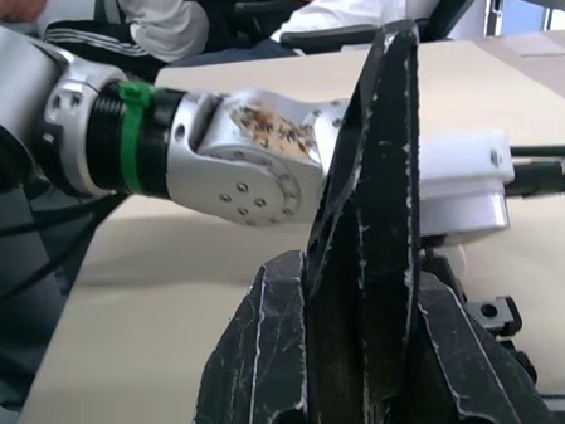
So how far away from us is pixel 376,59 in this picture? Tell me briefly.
About 0.067 m.
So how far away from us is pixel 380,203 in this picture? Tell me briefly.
About 0.064 m.
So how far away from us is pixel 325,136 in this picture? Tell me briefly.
About 0.222 m.
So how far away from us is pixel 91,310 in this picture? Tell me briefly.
About 0.254 m.
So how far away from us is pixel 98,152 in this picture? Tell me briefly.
About 0.232 m.
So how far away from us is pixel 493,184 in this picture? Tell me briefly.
About 0.120 m.
